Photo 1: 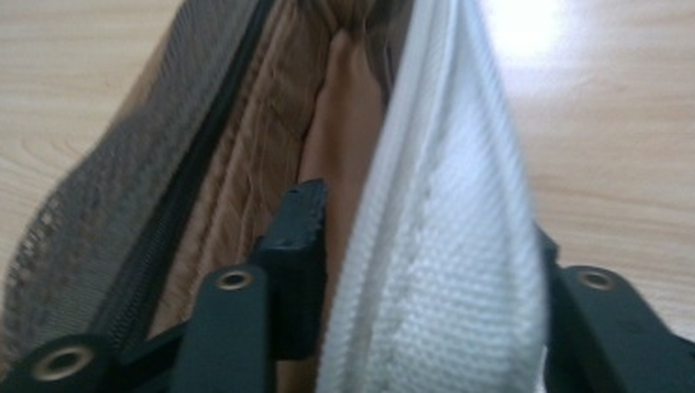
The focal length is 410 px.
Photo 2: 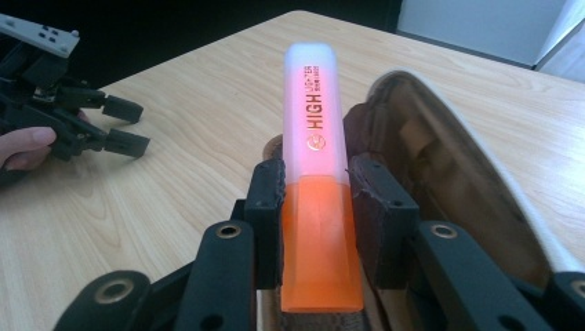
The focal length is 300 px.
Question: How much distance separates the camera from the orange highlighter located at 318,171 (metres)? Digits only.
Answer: 0.102

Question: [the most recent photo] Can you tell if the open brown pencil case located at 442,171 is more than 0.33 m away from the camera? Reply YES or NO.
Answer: NO.

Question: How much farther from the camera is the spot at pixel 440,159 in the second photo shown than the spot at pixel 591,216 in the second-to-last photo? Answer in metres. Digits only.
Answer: 0.029

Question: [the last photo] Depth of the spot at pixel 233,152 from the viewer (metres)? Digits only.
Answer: 0.324

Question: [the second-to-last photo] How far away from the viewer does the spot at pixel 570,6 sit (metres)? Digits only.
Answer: 0.218

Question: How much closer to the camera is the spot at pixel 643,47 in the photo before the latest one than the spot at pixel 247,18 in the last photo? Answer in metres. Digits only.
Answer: 0.536

